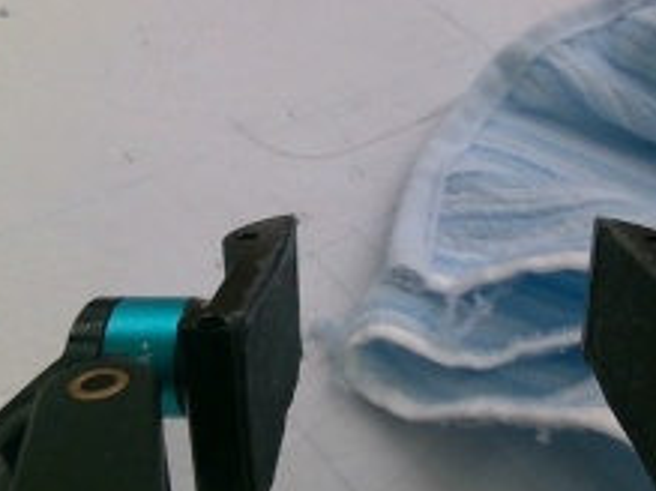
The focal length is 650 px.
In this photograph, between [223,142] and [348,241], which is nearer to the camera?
[348,241]

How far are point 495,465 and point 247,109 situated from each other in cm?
16.1

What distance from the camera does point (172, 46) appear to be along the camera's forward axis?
0.28 meters

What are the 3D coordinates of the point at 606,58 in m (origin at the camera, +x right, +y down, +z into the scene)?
(0.113, -0.076, 0.254)

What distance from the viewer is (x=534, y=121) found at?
0.26 m

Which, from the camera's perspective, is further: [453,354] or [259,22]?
[259,22]

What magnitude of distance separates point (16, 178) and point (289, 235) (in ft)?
0.51

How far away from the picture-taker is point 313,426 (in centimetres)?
17.5

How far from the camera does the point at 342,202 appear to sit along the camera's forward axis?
0.765ft

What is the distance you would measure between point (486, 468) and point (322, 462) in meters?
0.04

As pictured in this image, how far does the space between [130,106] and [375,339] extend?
134 mm

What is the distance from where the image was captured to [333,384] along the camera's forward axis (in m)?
0.18

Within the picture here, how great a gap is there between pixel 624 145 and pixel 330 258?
0.453 ft

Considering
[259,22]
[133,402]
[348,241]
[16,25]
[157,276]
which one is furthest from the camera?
[259,22]

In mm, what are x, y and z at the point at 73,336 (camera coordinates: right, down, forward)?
(-30, 11, 80)

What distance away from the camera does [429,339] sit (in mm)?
187

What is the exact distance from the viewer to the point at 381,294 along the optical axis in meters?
0.20

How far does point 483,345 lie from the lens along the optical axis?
190 mm

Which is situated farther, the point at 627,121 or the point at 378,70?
the point at 378,70

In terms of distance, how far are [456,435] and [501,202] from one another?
90 millimetres

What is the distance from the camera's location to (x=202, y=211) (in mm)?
220

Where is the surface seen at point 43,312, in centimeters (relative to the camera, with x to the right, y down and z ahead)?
(-7.8, 1.9, 18.7)

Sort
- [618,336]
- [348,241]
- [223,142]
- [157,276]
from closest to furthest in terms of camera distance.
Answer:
1. [618,336]
2. [157,276]
3. [348,241]
4. [223,142]
